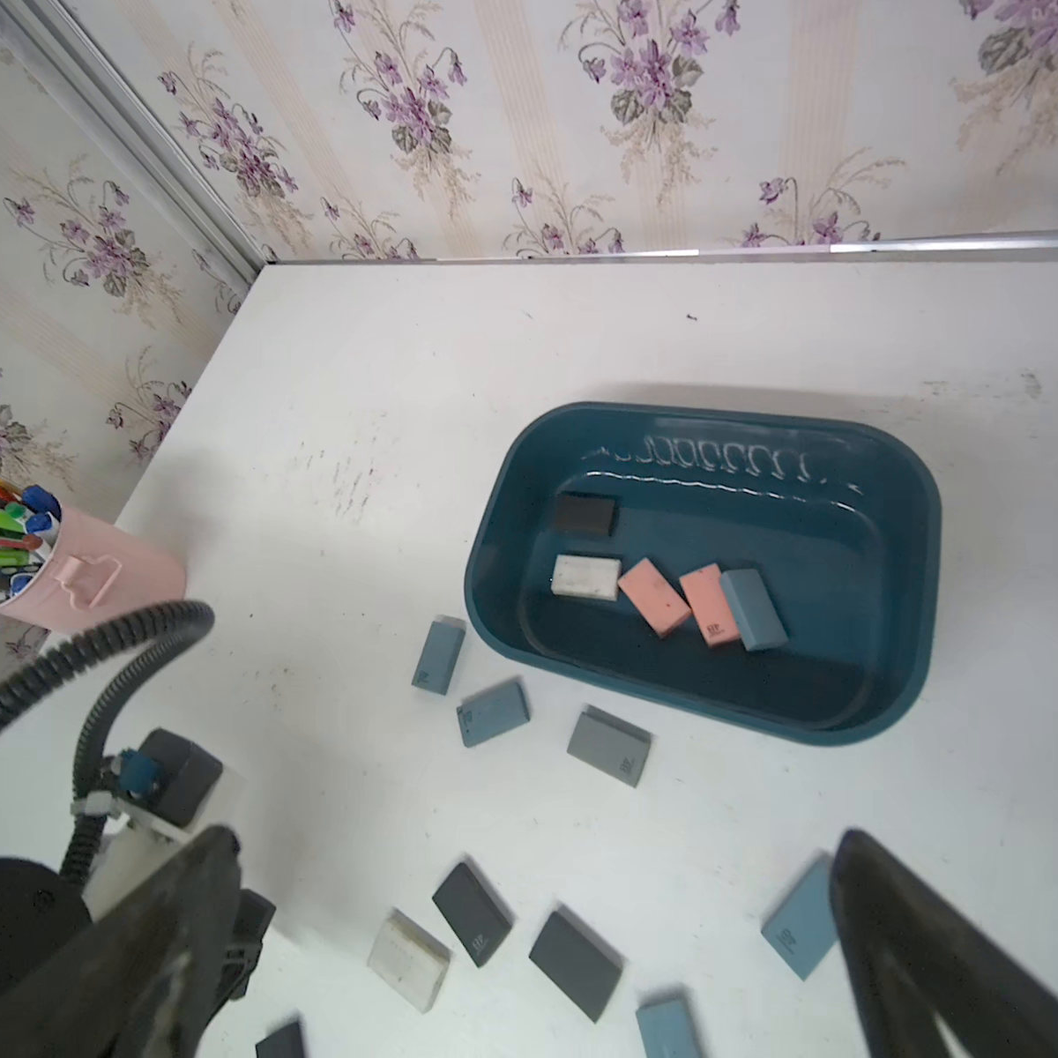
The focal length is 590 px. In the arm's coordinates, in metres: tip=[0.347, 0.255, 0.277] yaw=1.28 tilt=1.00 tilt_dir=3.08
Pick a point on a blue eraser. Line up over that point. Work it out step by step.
Blue eraser: at (495, 711)
Where the gripper would land: (691, 873)
Gap right in the image ≈ -0.111 m
Gap up in the image ≈ 0.085 m
Image right, in the arm's axes = (cos(yaw), sin(yaw)) = (cos(1.28), sin(1.28)) = (0.287, 0.958)
Image up, in the arm's axes = (-sin(yaw), cos(yaw)) = (-0.958, 0.287)
Move = gap right × image right + gap up × image up = -0.111 × (0.287, 0.958) + 0.085 × (-0.958, 0.287) = (-0.113, -0.082) m
New position = tip + move = (0.347, 0.255) + (-0.113, -0.082) = (0.234, 0.173) m
Length of the move = √((-0.113)² + (-0.082)²) = 0.140 m
Lined up already (within 0.02 m)? 0.140 ≥ 0.02, so no
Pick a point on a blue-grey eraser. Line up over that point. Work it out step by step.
Blue-grey eraser: at (742, 585)
Where the gripper would land: (691, 873)
Gap right in the image ≈ 0.049 m
Gap up in the image ≈ 0.140 m
Image right, in the arm's axes = (cos(yaw), sin(yaw)) = (cos(1.28), sin(1.28)) = (0.287, 0.958)
Image up, in the arm's axes = (-sin(yaw), cos(yaw)) = (-0.958, 0.287)
Move = gap right × image right + gap up × image up = 0.049 × (0.287, 0.958) + 0.140 × (-0.958, 0.287) = (-0.120, 0.087) m
New position = tip + move = (0.347, 0.255) + (-0.120, 0.087) = (0.227, 0.342) m
Length of the move = √((-0.120)² + 0.087²) = 0.148 m
Lined up already (within 0.02 m)? 0.148 ≥ 0.02, so no
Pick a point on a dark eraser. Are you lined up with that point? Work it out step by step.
Dark eraser: at (466, 905)
Where the gripper would land: (691, 873)
Gap right in the image ≈ -0.128 m
Gap up in the image ≈ -0.016 m
Image right, in the arm's axes = (cos(yaw), sin(yaw)) = (cos(1.28), sin(1.28)) = (0.287, 0.958)
Image up, in the arm's axes = (-sin(yaw), cos(yaw)) = (-0.958, 0.287)
Move = gap right × image right + gap up × image up = -0.128 × (0.287, 0.958) + (-0.016) × (-0.958, 0.287) = (-0.021, -0.127) m
New position = tip + move = (0.347, 0.255) + (-0.021, -0.127) = (0.326, 0.128) m
Length of the move = √((-0.021)² + (-0.127)²) = 0.129 m
Lined up (within 0.02 m)? 0.129 ≥ 0.02, so no
